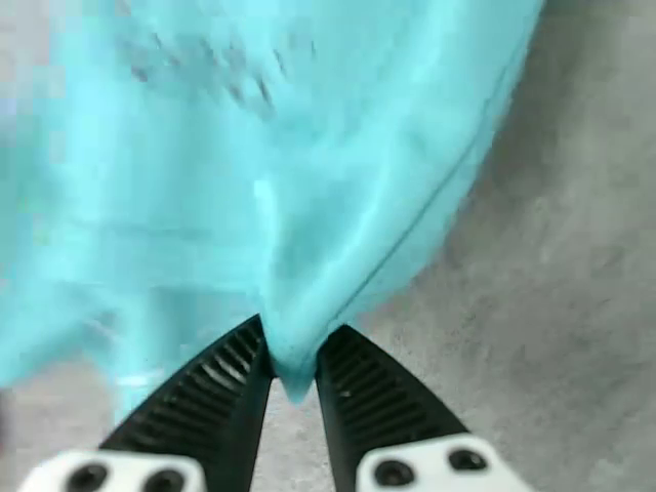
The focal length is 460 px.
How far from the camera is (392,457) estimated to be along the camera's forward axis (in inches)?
2.92

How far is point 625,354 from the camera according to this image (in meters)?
0.191

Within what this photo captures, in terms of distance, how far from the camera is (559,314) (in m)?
0.191

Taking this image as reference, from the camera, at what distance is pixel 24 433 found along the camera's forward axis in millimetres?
226

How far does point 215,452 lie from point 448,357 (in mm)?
138

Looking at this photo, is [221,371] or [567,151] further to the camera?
[567,151]

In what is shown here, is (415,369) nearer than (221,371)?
No

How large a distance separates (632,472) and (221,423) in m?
0.201

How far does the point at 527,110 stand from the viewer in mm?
181

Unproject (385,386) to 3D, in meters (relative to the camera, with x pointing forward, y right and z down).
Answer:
(0.098, 0.012, 0.029)

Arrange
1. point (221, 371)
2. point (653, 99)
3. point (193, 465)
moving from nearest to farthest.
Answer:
point (193, 465) → point (221, 371) → point (653, 99)

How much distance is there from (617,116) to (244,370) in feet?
0.556

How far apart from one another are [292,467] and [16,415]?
0.136 metres

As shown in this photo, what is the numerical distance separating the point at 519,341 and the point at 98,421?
195 mm

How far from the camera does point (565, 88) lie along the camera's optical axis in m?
0.179

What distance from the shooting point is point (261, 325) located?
0.126 m

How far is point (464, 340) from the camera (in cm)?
19.7

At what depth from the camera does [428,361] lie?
0.658 feet

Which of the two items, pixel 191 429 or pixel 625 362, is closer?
pixel 191 429

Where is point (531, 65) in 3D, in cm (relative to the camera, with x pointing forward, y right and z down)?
(17.8, 7.8, -7.0)

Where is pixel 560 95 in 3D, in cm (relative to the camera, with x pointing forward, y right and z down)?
(18.0, 9.0, -5.9)

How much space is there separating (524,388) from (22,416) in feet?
0.769

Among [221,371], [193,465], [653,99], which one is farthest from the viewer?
[653,99]
